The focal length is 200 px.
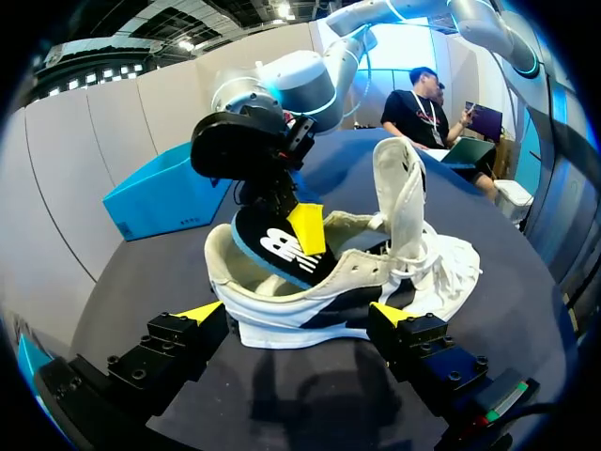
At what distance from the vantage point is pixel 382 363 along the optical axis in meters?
0.147

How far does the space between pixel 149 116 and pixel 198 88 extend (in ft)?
2.290

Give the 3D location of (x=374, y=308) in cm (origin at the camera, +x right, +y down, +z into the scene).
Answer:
(4.2, 4.3, 9.8)

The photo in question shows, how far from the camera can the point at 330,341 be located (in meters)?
0.178

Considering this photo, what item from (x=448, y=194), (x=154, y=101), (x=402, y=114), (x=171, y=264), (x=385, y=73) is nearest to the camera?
(x=171, y=264)

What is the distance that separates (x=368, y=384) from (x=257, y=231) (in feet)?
0.555

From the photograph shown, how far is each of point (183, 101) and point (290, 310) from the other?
8.806ft

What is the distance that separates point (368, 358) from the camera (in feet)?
0.508

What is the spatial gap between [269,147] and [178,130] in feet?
8.275

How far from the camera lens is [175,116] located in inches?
69.69

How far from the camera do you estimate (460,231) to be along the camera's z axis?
0.255 m

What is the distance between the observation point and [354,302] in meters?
0.128

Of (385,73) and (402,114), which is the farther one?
(385,73)

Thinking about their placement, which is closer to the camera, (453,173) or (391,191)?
(391,191)

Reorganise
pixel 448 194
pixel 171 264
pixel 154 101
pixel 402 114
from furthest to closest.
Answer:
pixel 154 101
pixel 402 114
pixel 448 194
pixel 171 264

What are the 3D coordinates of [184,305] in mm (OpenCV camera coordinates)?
(-160, 106, 231)

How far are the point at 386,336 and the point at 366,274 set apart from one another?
0.047m

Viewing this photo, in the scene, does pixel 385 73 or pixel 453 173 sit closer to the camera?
pixel 453 173

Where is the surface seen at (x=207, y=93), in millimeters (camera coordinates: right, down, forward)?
(-1162, -1735, 1884)

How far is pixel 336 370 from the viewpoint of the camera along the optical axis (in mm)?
152

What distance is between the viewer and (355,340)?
0.568 ft

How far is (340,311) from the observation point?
13.2 centimetres

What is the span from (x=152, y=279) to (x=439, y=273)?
41.3 cm
